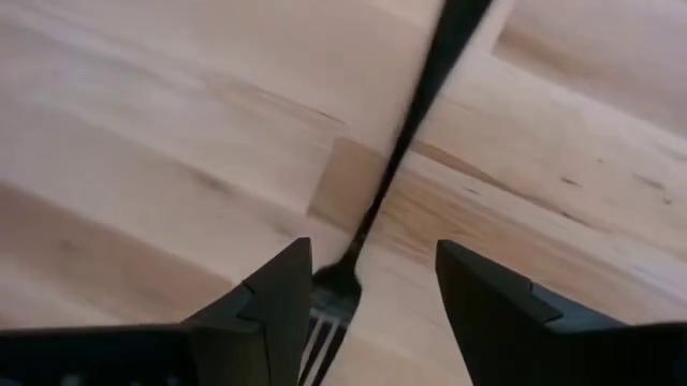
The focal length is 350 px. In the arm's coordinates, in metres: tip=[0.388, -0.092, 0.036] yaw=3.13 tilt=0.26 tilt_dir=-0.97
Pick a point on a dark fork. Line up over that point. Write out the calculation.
Dark fork: pixel (397, 161)
Going straight down, the gripper lands at: (389, 219)
Offset right in the image ≈ 0.004 m
Offset up in the image ≈ 0.025 m
Image right, in the arm's axes = (cos(yaw), sin(yaw)) = (cos(3.13), sin(3.13)) = (-1.000, 0.012)
Image up, in the arm's axes = (-sin(yaw), cos(yaw)) = (-0.012, -1.000)
Move = offset right × image right + offset up × image up = 0.004 × (-1.000, 0.012) + 0.025 × (-0.012, -1.000) = (-0.004, -0.025) m
Goal = tip + move = (0.388, -0.092) + (-0.004, -0.025) = (0.384, -0.117) m
Length of the move = √((-0.004)² + (-0.025)²) = 0.025 m
Lined up before moving (within 0.02 m)? 0.025 ≥ 0.02, so no
